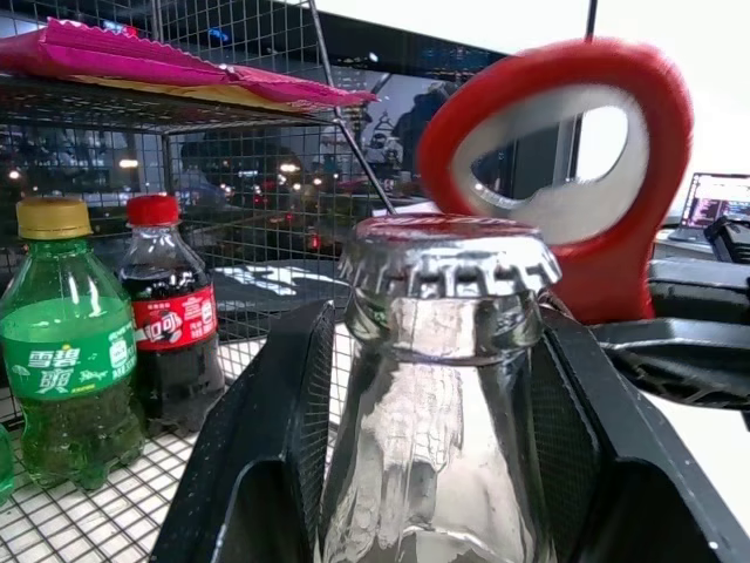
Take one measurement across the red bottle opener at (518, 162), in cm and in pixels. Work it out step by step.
Actual span ≈ 4.7 cm
Endpoints: (421, 141), (673, 197)
Span in pixels = √((673 − 421)² + (197 − 141)²) = 258 px
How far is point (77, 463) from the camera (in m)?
0.26
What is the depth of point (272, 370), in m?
0.08
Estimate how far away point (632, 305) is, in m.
0.11
